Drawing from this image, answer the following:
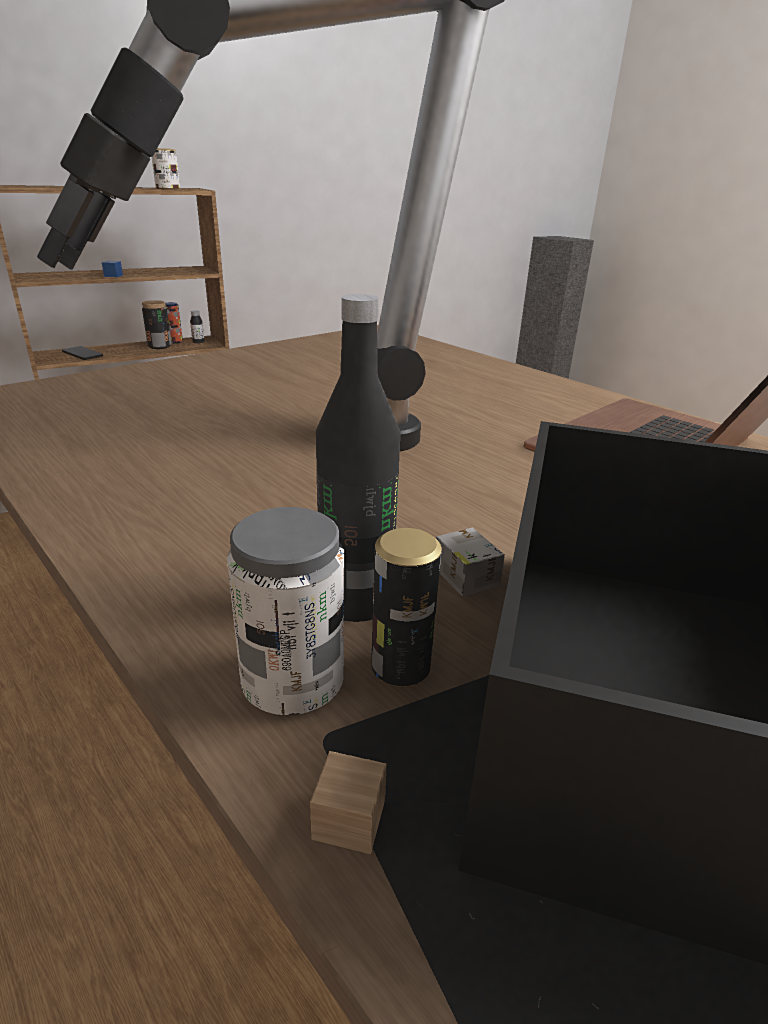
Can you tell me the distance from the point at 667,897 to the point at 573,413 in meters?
0.923

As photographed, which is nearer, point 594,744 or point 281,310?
point 594,744

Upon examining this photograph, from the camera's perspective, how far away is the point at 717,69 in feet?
8.899

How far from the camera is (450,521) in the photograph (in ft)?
2.580

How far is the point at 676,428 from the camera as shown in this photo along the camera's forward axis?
1.068 metres

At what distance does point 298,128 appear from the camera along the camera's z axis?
2496 millimetres

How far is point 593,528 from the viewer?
0.659m

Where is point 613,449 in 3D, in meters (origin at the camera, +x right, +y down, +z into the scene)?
(0.229, -0.062, 0.614)

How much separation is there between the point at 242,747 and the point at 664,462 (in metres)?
0.468

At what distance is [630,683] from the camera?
0.540m

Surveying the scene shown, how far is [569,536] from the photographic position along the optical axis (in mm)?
672

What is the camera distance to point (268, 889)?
394 mm

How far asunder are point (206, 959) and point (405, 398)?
111.1 centimetres

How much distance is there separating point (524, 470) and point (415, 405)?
0.315 metres

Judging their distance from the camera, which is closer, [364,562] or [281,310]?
[364,562]

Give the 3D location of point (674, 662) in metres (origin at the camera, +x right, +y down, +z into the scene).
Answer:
(0.268, 0.139, 0.566)

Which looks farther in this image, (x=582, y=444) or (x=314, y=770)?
(x=582, y=444)

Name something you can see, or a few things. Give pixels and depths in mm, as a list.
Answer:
- box [470,561]: 632 mm
- jar [288,608]: 442 mm
